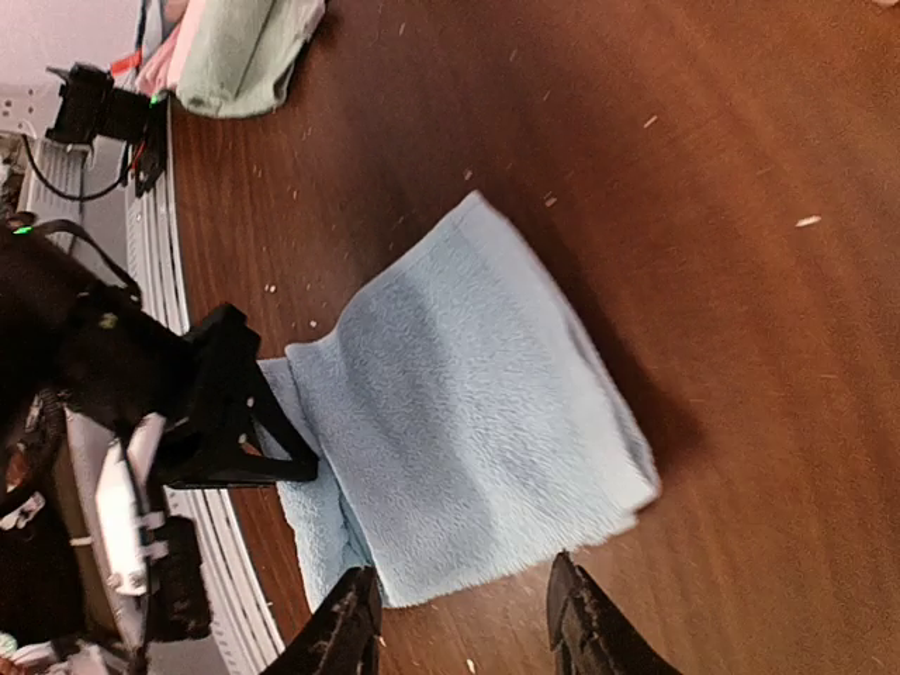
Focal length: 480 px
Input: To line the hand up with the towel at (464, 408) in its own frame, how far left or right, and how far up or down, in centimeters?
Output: To center the towel at (464, 408) on the tool axis, the gripper moves 0.2 centimeters to the right and 2.9 centimeters down.
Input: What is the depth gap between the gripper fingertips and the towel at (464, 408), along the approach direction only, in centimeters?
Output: Measured along the approach axis, the fingertips are short of the towel at (464, 408) by 12.0 centimeters.
